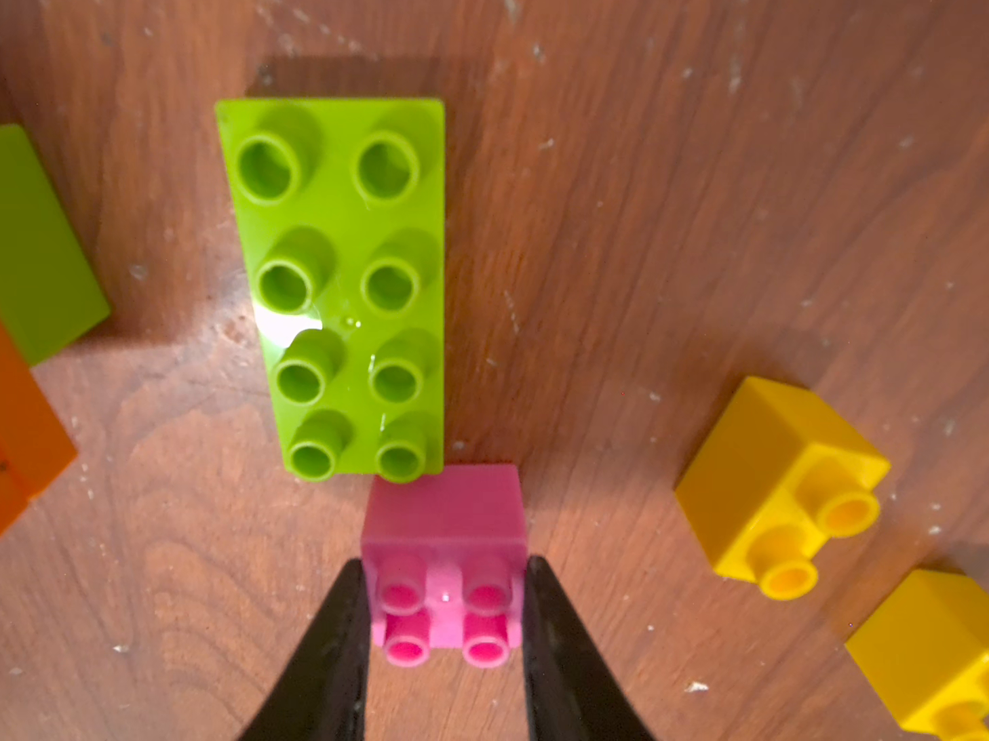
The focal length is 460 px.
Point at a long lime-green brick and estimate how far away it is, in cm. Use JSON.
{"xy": [342, 280], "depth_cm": 7.0}
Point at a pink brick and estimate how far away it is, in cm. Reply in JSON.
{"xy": [446, 527], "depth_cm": 8.6}
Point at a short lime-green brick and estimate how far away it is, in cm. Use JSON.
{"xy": [4, 231], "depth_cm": 6.8}
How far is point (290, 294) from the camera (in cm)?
7.0
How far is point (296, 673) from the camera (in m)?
0.067
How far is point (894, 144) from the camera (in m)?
0.071
